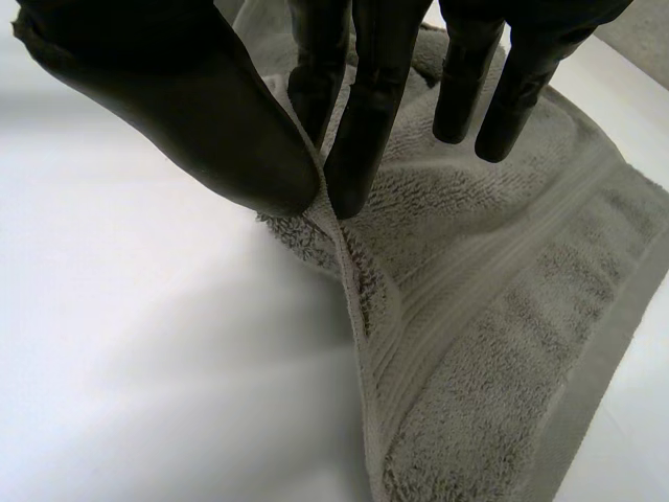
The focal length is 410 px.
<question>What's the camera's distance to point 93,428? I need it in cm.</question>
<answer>about 20.1 centimetres</answer>
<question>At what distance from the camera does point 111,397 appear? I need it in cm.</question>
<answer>about 20.8 centimetres</answer>
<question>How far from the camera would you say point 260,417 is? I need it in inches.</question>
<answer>about 8.4 inches</answer>
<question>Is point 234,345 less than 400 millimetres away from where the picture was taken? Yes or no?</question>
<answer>yes</answer>
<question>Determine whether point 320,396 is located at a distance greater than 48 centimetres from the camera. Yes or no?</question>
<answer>no</answer>
